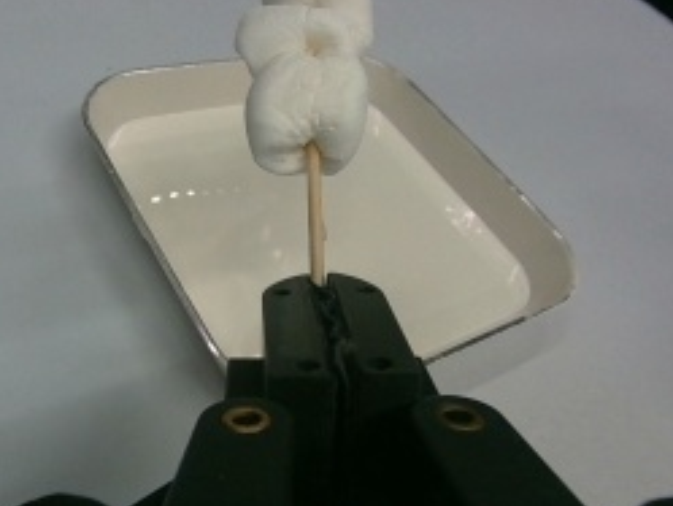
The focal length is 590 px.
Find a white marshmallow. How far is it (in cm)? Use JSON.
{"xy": [295, 41], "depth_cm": 10.2}
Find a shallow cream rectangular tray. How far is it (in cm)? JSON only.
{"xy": [439, 231], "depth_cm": 23.7}
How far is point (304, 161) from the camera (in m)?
0.101
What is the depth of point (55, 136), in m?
0.221
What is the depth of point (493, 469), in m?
0.063
